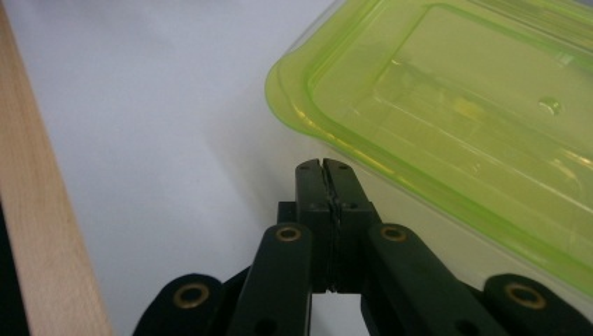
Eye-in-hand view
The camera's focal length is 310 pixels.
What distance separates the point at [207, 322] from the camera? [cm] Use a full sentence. The point at [207, 322] is at a depth of 4.9 centimetres.
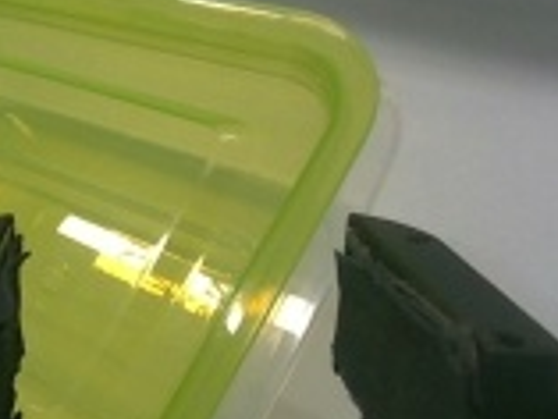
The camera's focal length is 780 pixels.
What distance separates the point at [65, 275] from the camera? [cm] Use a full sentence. The point at [65, 275] is at a depth of 18.8 centimetres.
